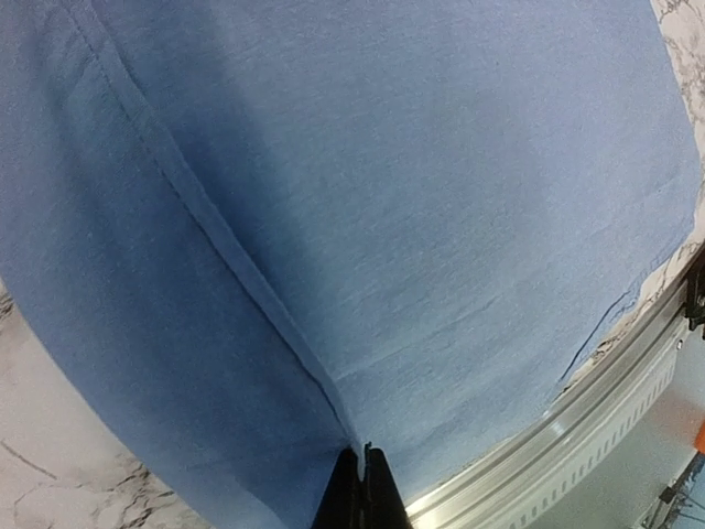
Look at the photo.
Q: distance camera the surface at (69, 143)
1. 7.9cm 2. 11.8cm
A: 1
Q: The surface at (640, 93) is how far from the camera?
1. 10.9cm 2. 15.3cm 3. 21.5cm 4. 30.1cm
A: 2
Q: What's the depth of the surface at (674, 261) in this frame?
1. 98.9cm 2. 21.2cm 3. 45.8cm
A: 2
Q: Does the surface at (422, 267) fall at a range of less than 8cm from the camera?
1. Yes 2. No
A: 2
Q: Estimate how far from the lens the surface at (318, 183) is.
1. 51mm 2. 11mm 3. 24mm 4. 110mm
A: 4
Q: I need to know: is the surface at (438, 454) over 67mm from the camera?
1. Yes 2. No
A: 1
